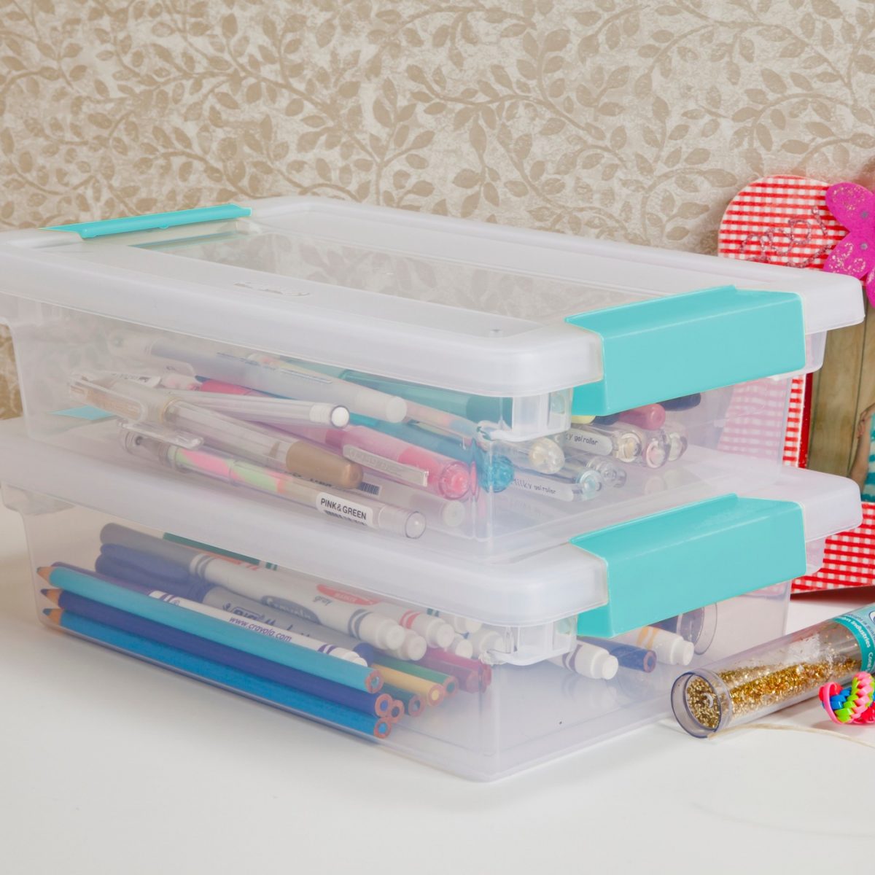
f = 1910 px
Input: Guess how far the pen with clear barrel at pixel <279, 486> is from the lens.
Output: 73.0 cm
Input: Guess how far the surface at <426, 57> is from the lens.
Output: 95.7 cm
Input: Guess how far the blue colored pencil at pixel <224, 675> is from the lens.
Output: 74.5 cm
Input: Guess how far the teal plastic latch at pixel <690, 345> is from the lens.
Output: 68.5 cm
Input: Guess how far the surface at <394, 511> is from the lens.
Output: 69.9 cm
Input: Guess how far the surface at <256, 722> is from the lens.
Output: 72.7 cm
